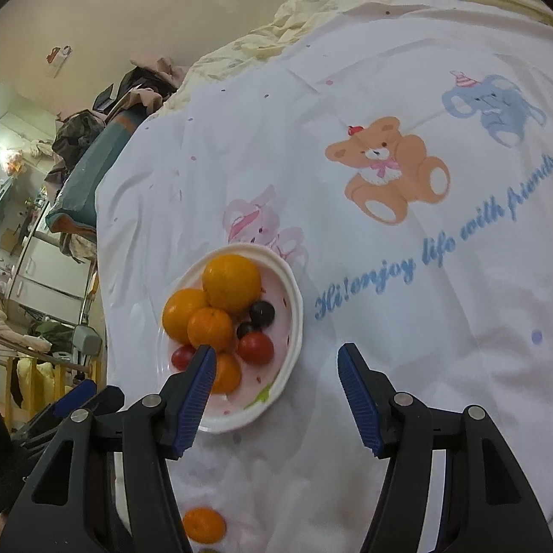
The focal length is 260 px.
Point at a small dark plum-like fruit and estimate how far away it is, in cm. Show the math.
Location: (262, 314)
Endpoints: (256, 302), (268, 325)
Size in the image = √((268 − 256)² + (325 − 302)²) = 26 px
Real size ≈ 2.5 cm
Depth = focal length × real size / size in the image = 260 × 2.5 / 26 = 25.0 cm
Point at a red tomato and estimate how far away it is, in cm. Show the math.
Location: (255, 348)
Endpoints: (242, 337), (270, 361)
Size in the image = √((270 − 242)² + (361 − 337)²) = 37 px
Real size ≈ 3.2 cm
Depth = focal length × real size / size in the image = 260 × 3.2 / 37 = 22.5 cm
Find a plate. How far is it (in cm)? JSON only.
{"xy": [262, 385], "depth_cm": 22.3}
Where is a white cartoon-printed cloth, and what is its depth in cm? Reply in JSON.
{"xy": [432, 163], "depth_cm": 19.2}
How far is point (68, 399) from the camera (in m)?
0.176
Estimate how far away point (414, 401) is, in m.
0.073
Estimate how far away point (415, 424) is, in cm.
6.3
